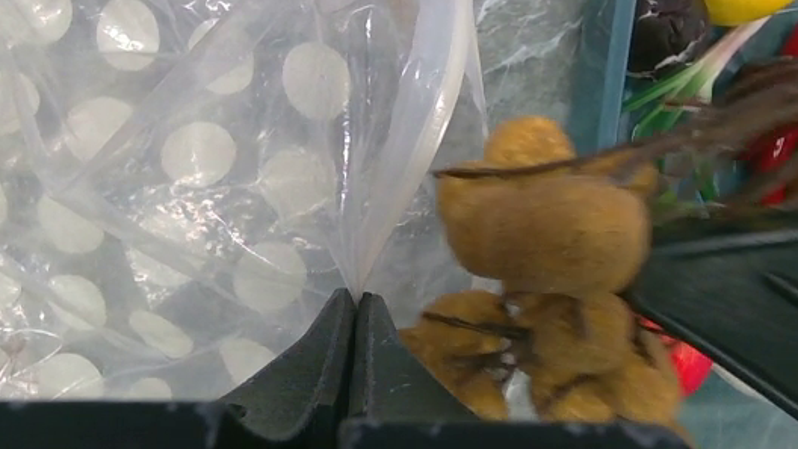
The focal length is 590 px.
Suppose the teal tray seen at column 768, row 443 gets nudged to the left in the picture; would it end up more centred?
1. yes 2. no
1
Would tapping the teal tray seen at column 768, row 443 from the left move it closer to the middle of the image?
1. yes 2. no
2
